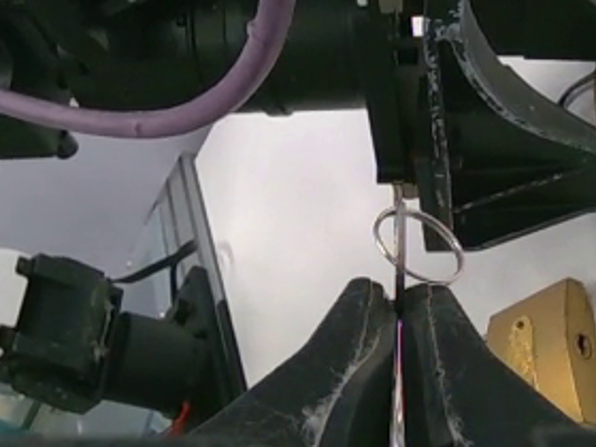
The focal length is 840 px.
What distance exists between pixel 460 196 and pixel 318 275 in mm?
246

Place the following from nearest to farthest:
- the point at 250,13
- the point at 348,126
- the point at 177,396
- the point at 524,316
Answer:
the point at 250,13
the point at 524,316
the point at 348,126
the point at 177,396

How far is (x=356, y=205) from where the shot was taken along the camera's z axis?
1.641ft

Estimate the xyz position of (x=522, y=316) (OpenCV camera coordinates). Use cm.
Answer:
(8.7, 3.6, 31.6)

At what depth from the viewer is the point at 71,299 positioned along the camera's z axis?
556mm

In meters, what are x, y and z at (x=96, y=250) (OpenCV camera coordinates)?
(-0.206, 0.027, 0.905)

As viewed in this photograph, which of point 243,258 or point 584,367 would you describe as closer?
point 584,367

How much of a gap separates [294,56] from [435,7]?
60mm

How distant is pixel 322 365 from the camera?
0.099 m

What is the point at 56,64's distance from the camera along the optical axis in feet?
0.878

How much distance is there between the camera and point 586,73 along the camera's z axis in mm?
350

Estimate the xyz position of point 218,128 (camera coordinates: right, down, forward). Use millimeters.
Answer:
(-72, -88, 791)

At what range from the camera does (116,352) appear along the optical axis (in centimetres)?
57.4

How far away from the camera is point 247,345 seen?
1.882 feet

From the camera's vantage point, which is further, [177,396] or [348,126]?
[177,396]

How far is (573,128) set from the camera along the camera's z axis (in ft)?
0.850

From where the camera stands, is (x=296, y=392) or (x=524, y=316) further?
(x=524, y=316)

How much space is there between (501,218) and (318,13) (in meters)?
0.093

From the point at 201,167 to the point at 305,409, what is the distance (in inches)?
28.26

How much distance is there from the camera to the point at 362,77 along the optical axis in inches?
9.75

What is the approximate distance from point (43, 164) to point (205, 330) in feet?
1.060

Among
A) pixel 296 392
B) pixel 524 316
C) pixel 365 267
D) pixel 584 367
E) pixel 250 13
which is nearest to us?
pixel 296 392

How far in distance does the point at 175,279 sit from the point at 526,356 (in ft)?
1.510
